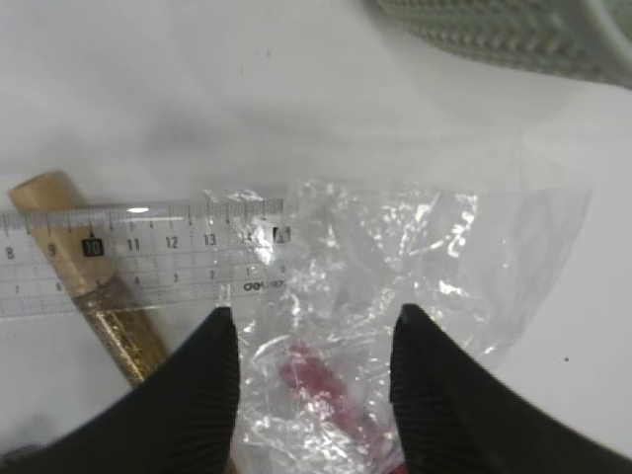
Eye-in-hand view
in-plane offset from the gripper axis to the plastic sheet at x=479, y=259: Right 6.6cm / down 2.0cm
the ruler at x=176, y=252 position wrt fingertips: Left 3.7cm / up 1.0cm / forward 1.9cm
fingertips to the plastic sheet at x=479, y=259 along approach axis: 6.5cm
